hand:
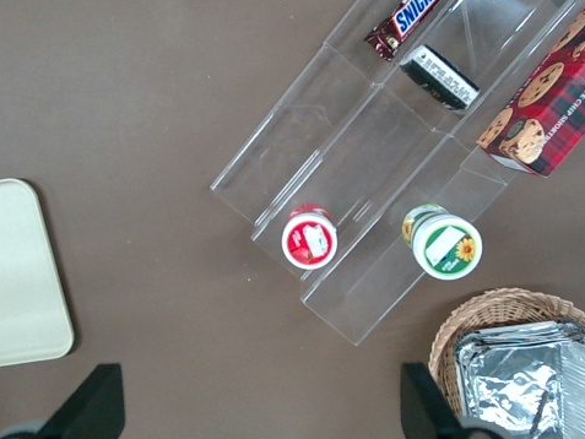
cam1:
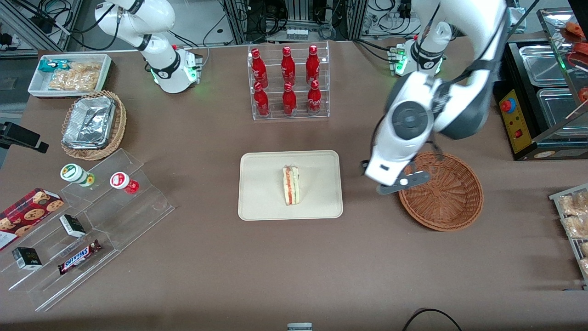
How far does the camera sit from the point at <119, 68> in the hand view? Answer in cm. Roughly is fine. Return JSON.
{"estimate_cm": 60}
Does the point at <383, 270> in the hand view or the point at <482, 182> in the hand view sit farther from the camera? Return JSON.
{"estimate": "point at <383, 270> in the hand view"}
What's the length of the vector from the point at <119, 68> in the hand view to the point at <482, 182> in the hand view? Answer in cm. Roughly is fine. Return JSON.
{"estimate_cm": 45}
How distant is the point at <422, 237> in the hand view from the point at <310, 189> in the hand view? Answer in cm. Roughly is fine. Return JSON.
{"estimate_cm": 24}
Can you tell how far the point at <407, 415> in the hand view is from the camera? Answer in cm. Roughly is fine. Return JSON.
{"estimate_cm": 14}
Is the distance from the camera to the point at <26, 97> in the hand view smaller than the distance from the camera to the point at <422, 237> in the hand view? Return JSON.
{"estimate": false}
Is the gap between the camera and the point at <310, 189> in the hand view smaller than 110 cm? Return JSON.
{"estimate": true}
